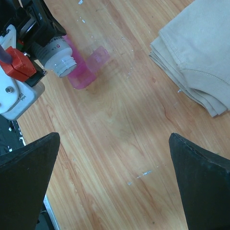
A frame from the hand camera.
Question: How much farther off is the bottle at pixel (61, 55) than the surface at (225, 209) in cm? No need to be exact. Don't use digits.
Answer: Twenty centimetres

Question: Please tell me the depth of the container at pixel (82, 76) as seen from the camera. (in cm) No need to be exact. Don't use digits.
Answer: Thirty-three centimetres

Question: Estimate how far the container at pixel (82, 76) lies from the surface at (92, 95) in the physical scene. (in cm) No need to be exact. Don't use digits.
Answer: Four centimetres

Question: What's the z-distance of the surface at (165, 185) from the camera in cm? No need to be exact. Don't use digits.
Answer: Twenty-seven centimetres

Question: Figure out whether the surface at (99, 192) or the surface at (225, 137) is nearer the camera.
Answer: The surface at (225, 137)

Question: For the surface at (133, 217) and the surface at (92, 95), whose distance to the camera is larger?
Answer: The surface at (92, 95)

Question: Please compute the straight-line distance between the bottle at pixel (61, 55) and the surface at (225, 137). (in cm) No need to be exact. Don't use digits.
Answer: Twenty-six centimetres

